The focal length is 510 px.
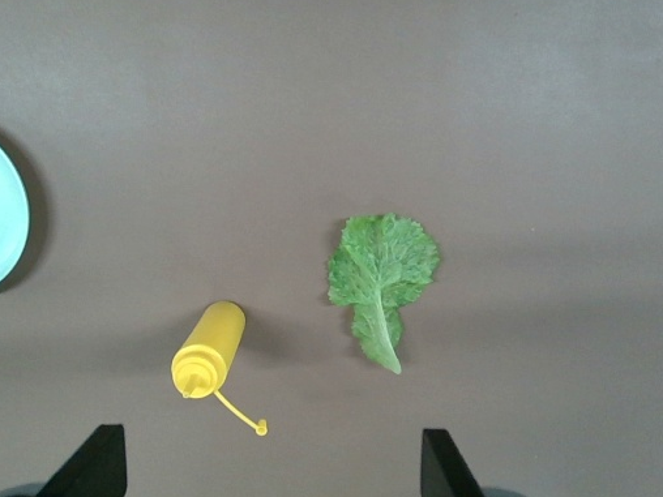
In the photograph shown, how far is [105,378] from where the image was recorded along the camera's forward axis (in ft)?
1.875

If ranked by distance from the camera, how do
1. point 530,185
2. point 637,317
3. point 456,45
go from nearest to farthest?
1. point 456,45
2. point 530,185
3. point 637,317

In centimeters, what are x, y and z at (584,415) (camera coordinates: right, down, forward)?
(30.0, 19.9, 60.6)

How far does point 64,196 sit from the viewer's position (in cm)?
52.7

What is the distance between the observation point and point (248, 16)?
1.637 ft

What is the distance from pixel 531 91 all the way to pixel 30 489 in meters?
0.739

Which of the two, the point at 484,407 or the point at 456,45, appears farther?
the point at 484,407

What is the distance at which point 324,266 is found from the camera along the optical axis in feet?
1.823

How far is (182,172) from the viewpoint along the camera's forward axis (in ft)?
1.730

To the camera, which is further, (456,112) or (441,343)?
(441,343)

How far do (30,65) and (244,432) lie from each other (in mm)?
462

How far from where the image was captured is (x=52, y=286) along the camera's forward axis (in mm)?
547

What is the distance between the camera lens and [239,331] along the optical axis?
52.1cm

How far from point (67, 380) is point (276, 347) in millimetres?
247

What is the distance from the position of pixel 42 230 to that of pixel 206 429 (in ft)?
0.963

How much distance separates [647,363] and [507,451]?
19.3 centimetres

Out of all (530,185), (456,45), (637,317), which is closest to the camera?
(456,45)

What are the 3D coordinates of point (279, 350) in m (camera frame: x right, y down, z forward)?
(-0.059, 0.116, 0.573)

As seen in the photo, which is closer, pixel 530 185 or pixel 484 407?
pixel 530 185

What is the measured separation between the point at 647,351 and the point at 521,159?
0.275 metres

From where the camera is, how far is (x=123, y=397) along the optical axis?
0.577m

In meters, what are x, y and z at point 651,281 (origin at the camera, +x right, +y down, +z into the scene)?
(0.358, 0.037, 0.575)

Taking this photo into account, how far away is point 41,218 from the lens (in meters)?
0.531
